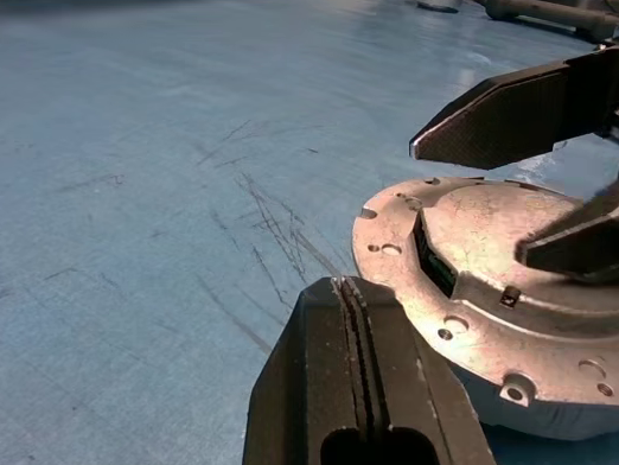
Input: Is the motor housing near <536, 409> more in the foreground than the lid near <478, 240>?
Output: yes
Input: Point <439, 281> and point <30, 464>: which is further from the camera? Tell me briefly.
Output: I'd go with point <439, 281>.
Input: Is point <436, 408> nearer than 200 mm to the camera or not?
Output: yes
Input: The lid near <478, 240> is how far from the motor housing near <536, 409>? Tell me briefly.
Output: Close to 45 mm.
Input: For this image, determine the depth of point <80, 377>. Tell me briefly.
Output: Looks like 114 mm.
